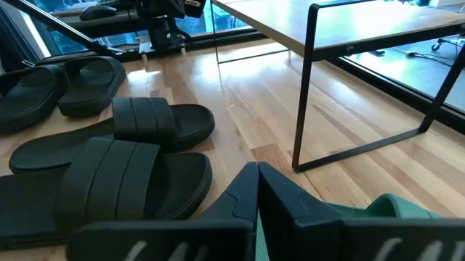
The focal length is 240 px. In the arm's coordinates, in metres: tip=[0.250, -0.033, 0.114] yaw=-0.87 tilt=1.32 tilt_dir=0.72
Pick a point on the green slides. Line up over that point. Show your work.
Green slides: pixel (399, 210)
Where the gripper would land: below the picture
Error right in the picture ≈ 0.101 m
Error up in the picture ≈ 0.026 m
Picture right, in the arm's axes = (cos(yaw), sin(yaw)) = (cos(-0.87), sin(-0.87)) = (0.645, -0.764)
Picture up, in the arm's axes = (-sin(yaw), cos(yaw)) = (0.764, 0.645)
Move = error right × picture right + error up × picture up = 0.101 × (0.645, -0.764) + 0.026 × (0.764, 0.645) = (0.085, -0.060) m
Target = tip + move = (0.250, -0.033) + (0.085, -0.060) = (0.335, -0.093) m
Length of the move = √(0.085² + (-0.060)²) = 0.104 m
Lined up already (within 0.02 m)? 0.104 ≥ 0.02, so no
